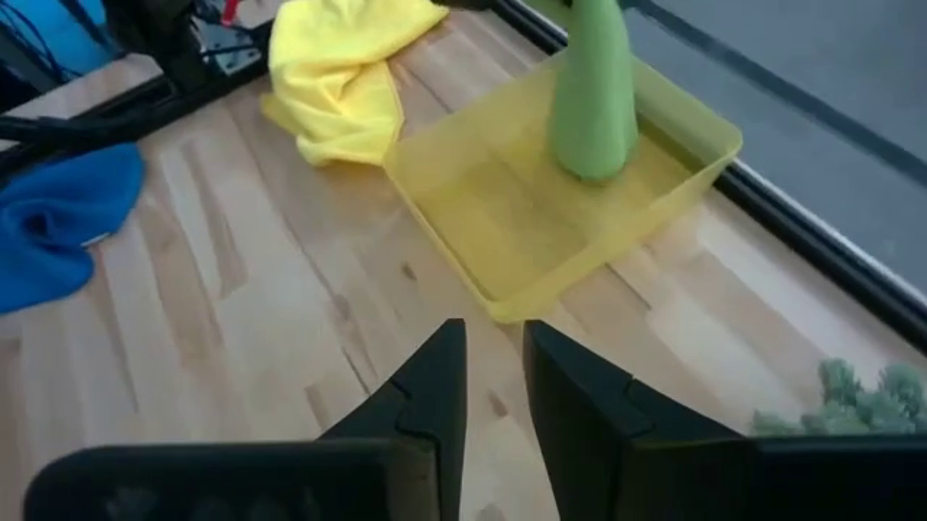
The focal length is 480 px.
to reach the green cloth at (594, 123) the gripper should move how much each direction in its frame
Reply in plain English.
About 10.1 cm to the right, 2.3 cm up and 31.7 cm forward.

